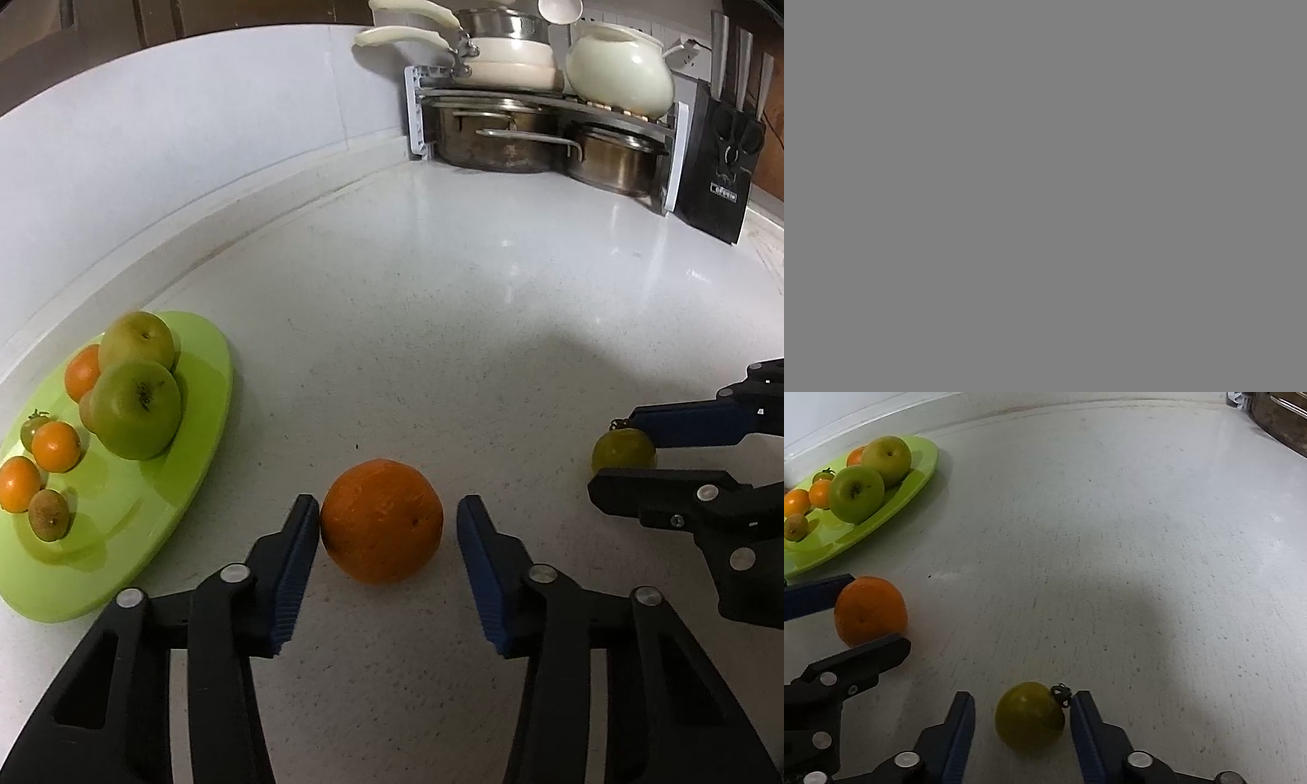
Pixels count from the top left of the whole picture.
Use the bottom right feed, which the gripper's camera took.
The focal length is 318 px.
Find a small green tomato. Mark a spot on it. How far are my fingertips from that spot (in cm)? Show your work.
Where the fingertips would meet: at (1024, 701), depth ~ 12.9 cm
Small green tomato: at (1029, 716), depth ~ 11.6 cm
Forward = object depth - fingertip depth = 11.6 - 12.9 = -1.3 cm
Right of the fingertips ~ 0.2 cm
Down from the fingertips ~ 0.2 cm
Total distance = sqrt(forward**2 + right**2 + down**2) = sqrt((-1.3)**2 + 0.2**2 + 0.2**2) = 1.3 cm
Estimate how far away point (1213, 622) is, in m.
0.153
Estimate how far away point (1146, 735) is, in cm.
12.6
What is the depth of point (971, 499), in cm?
24.3
